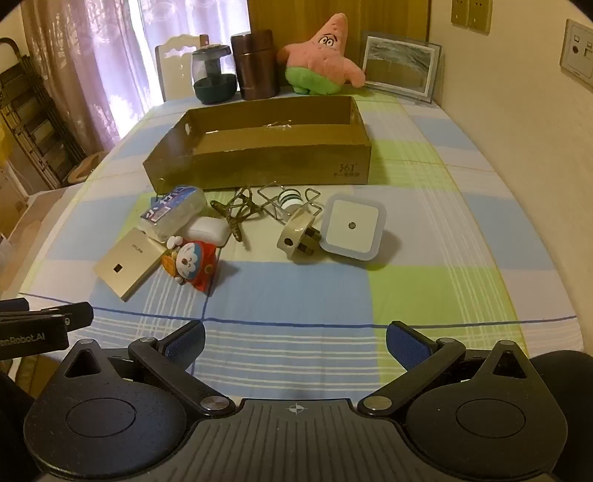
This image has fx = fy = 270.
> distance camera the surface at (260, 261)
Approx. 0.314m.
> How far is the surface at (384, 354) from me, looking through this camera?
Approx. 0.235m.
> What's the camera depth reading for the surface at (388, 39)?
Approx. 0.543m.
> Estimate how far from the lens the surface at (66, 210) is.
Approx. 0.422m.
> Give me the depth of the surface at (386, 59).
Approx. 0.579m.
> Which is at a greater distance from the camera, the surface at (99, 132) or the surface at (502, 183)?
The surface at (99, 132).
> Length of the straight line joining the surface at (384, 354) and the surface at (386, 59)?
Approx. 0.726m.
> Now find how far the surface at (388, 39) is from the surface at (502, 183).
Approx. 0.493m.
